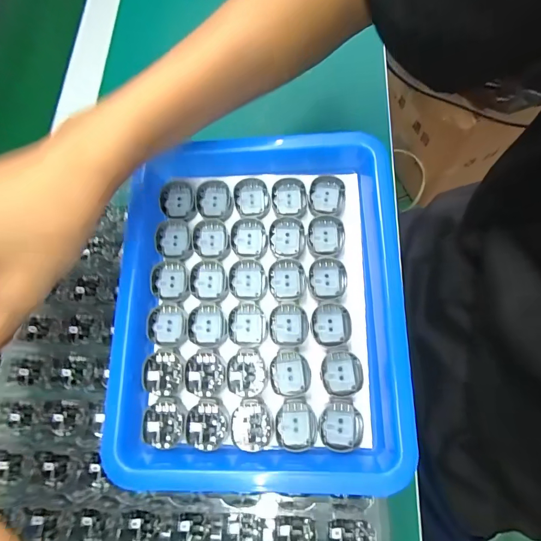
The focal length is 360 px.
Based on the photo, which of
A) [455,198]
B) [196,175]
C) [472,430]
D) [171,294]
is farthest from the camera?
[455,198]

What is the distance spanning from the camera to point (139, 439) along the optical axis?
206 millimetres

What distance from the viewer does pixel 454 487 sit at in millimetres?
340

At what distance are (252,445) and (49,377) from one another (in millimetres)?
156

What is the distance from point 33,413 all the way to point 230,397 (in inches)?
5.80

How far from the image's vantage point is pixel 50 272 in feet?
0.567

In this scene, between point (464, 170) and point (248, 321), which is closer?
point (248, 321)

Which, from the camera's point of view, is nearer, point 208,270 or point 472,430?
point 208,270

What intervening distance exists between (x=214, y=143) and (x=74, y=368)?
0.189 meters

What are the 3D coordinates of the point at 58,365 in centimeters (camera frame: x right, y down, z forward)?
(-15.3, 6.8, 25.5)

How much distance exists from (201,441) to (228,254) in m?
0.115

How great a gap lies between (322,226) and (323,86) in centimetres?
17.4

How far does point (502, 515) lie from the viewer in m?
0.329

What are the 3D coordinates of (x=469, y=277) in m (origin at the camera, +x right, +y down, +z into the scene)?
(0.176, 0.006, 0.313)

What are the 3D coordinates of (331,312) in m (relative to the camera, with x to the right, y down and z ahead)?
(0.038, 0.027, 0.223)

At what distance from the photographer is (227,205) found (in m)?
0.248

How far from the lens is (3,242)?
6.24 inches

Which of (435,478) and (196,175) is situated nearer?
(196,175)

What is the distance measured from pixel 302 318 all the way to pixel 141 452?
4.72 inches

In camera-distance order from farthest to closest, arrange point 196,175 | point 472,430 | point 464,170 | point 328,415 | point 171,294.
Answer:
point 464,170
point 472,430
point 196,175
point 171,294
point 328,415

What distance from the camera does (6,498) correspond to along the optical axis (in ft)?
0.752

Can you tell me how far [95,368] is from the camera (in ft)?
0.839

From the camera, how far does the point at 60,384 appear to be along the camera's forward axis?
250 millimetres
